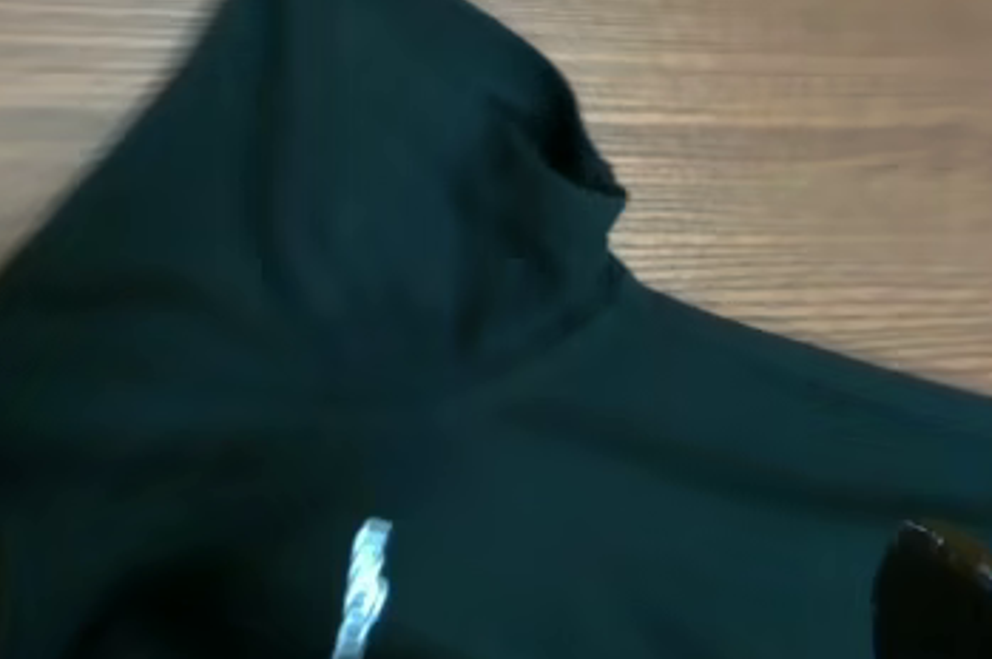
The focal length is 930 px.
How far does the TCP still need to travel forward to reach the level of the black garment at [319, 333], in inches? Round it.
6 inches
can u tell if the black garment at [319, 333] is left or right of gripper
Left
